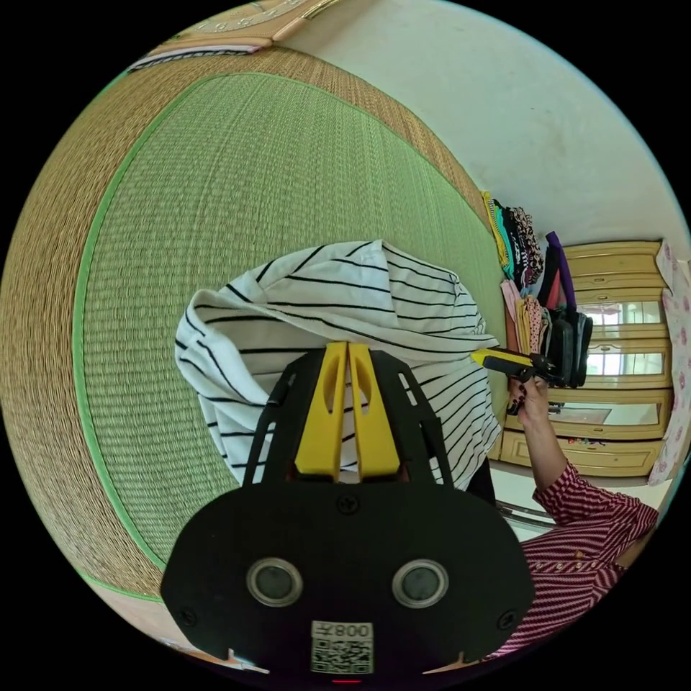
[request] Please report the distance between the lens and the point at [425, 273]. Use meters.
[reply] The depth is 0.269 meters.
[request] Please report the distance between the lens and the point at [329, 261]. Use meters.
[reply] The depth is 0.169 meters.
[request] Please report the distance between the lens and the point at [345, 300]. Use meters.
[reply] The depth is 0.180 meters.
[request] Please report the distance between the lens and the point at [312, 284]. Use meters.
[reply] The depth is 0.160 meters.
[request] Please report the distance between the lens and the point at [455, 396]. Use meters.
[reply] The depth is 0.291 meters.
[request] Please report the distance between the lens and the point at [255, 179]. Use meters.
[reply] The depth is 0.129 meters.
